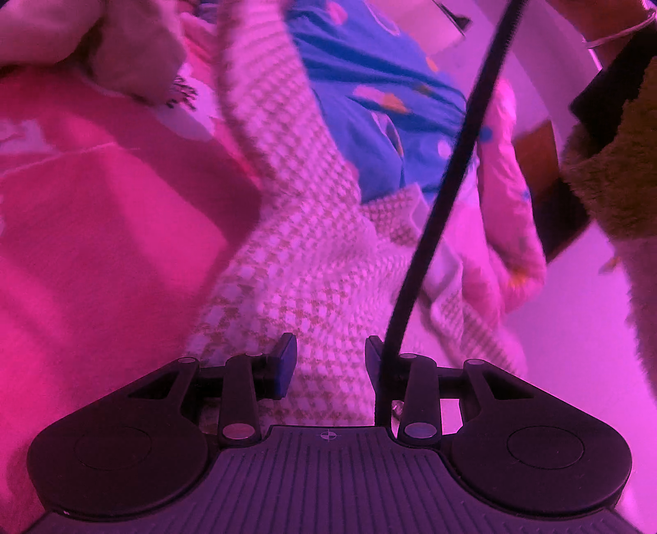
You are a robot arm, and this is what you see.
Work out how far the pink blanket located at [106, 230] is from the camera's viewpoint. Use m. 0.110 m
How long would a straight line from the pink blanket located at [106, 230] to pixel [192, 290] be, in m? 0.052 m
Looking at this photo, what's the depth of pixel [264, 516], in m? 0.040 m
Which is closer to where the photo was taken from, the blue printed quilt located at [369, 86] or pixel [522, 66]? the blue printed quilt located at [369, 86]
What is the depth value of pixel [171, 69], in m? 0.177 m
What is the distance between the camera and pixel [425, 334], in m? 0.412 m
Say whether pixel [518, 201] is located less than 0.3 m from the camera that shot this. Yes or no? no
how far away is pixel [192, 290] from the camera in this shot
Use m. 0.139 m
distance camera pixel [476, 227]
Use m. 0.637 m
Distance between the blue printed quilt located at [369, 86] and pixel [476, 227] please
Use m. 0.383 m
